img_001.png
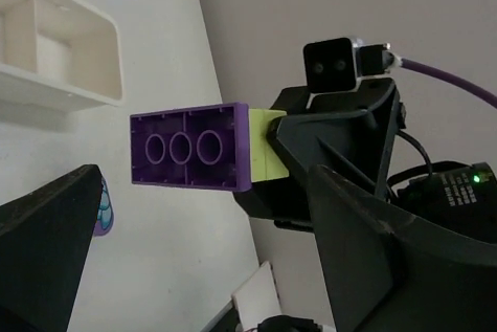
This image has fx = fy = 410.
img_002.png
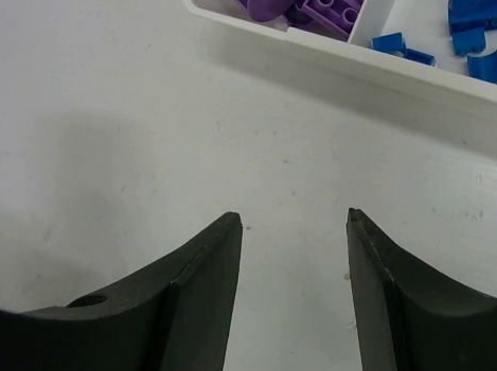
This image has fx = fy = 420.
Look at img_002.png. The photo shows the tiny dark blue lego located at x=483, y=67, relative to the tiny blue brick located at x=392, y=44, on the right.
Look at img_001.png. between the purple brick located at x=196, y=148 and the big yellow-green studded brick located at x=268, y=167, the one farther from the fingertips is the big yellow-green studded brick.
